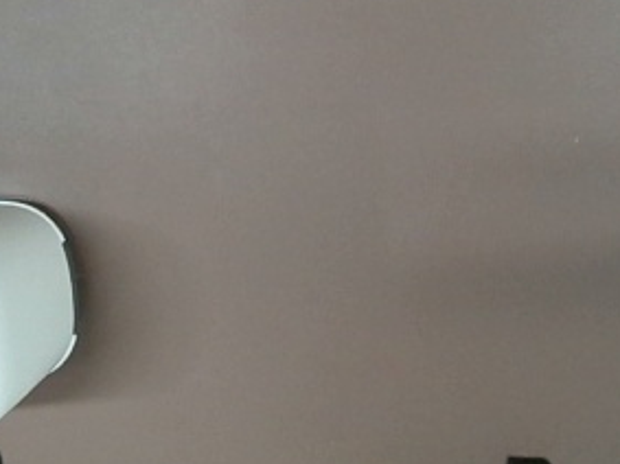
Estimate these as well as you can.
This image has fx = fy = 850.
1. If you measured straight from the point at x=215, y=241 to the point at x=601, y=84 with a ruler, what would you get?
305 mm
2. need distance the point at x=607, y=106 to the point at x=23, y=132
431 mm
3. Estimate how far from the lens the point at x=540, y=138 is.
618 mm
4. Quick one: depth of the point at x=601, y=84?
610 mm
